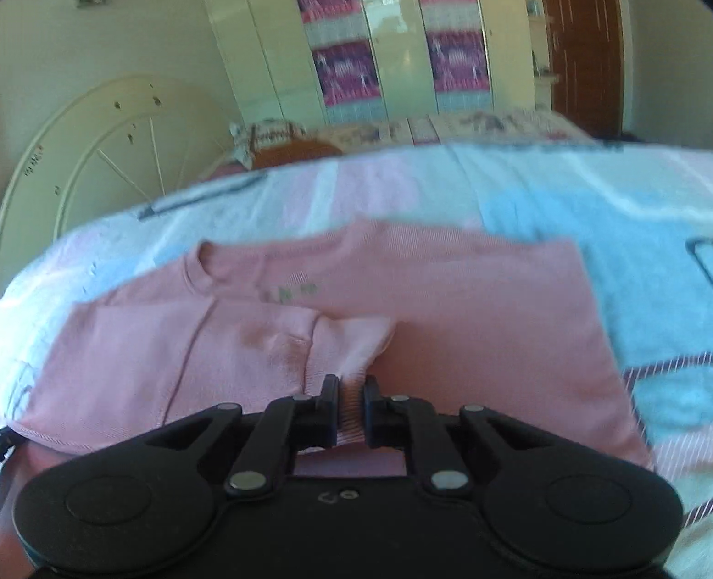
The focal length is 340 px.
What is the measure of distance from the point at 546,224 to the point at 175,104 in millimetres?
1758

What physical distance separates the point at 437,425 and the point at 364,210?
0.943 ft

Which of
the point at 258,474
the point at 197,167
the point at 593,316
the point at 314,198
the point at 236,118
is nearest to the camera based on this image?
the point at 258,474

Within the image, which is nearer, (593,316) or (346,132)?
(593,316)

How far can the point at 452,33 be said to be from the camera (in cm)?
169.3

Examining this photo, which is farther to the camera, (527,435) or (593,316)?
(593,316)

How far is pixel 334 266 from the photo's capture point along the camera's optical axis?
0.905 feet

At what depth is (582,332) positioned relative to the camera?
0.177m

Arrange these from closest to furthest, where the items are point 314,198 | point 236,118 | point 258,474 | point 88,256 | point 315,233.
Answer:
point 258,474 → point 315,233 → point 314,198 → point 88,256 → point 236,118

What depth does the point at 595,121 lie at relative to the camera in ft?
7.540

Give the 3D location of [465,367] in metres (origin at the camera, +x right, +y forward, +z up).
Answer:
(0.061, 0.182, -0.043)

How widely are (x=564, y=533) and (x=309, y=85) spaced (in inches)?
96.01

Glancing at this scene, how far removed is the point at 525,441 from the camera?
2.78 inches

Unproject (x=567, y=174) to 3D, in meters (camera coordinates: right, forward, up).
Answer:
(0.246, 0.329, 0.137)

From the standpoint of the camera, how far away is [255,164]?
1.264 m

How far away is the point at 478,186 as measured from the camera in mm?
336

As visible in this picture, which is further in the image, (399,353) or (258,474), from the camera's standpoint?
(399,353)

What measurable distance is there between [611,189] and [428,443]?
0.379 meters

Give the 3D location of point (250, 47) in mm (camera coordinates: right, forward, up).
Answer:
(-697, 1793, 1631)

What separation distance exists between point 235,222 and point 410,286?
249 mm

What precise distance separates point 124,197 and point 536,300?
136.9cm

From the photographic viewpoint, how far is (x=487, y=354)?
18.4 cm

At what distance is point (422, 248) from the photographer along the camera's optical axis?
0.269 metres
